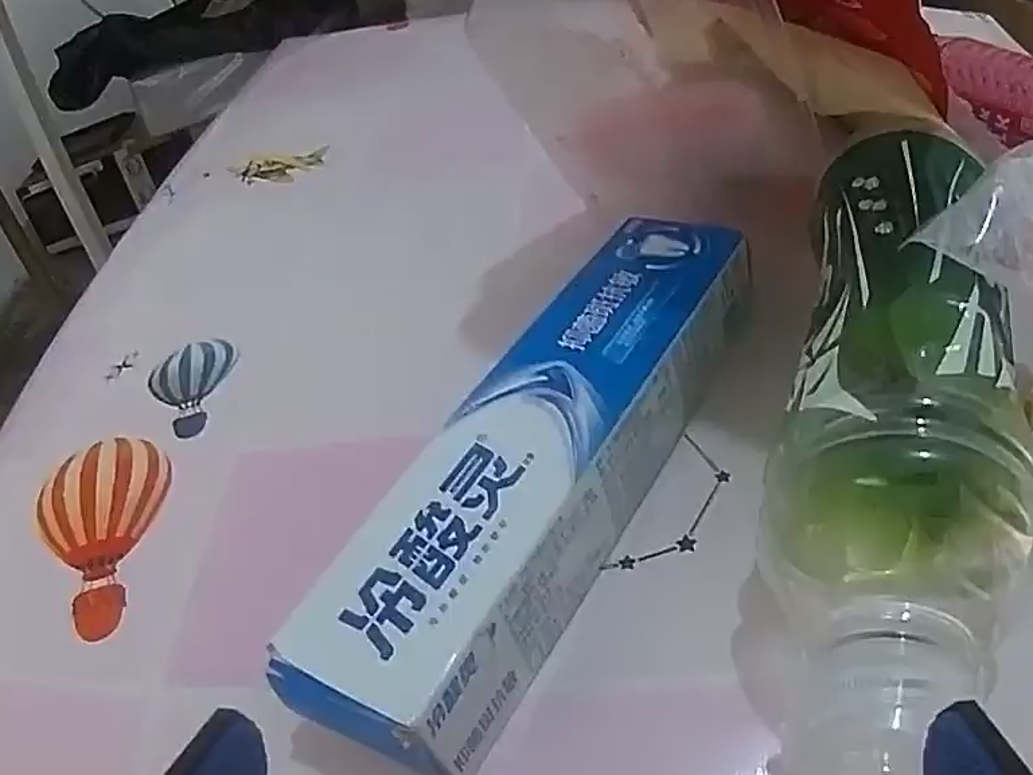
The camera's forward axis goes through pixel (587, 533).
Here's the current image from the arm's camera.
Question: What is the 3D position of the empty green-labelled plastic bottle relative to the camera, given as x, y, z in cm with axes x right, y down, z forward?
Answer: (7.1, -1.2, 18.4)

